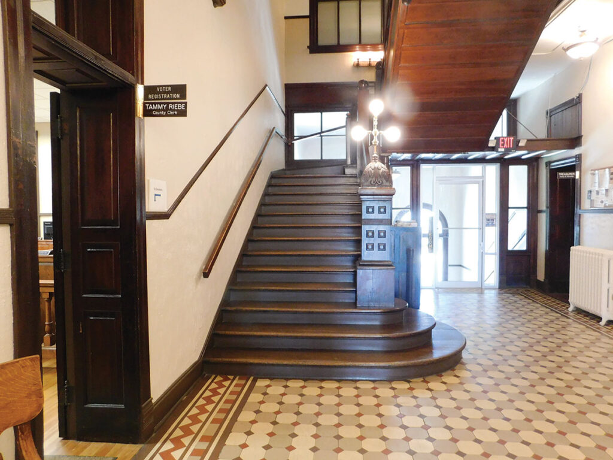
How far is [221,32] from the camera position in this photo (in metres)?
3.80

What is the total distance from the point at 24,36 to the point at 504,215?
7795 millimetres

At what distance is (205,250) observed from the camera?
3352mm

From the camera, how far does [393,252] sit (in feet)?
15.9

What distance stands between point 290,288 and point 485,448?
7.36 feet

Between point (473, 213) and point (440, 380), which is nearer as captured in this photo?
point (440, 380)

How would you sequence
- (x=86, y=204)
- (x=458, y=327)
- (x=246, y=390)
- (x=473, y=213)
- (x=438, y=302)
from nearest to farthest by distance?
(x=86, y=204), (x=246, y=390), (x=458, y=327), (x=438, y=302), (x=473, y=213)

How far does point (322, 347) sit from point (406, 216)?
4694 mm

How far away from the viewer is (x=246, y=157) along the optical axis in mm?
4805

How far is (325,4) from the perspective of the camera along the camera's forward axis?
788 centimetres

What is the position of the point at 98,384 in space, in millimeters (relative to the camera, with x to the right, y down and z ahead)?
(-1305, 967, 2402)

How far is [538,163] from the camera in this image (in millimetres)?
7336

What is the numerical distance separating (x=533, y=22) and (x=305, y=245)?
3.65m

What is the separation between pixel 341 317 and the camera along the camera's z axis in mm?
3744

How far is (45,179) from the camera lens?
8.27 meters

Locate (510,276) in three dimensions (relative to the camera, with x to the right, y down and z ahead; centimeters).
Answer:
(402, 91, 755)

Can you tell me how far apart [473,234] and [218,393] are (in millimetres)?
6130

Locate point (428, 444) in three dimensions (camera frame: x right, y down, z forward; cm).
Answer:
(76, 133, 238)

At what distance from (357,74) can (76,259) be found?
682 centimetres

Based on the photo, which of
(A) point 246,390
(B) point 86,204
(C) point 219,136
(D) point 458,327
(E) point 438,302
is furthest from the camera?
(E) point 438,302

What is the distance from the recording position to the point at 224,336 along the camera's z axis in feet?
11.7

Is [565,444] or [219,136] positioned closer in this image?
[565,444]
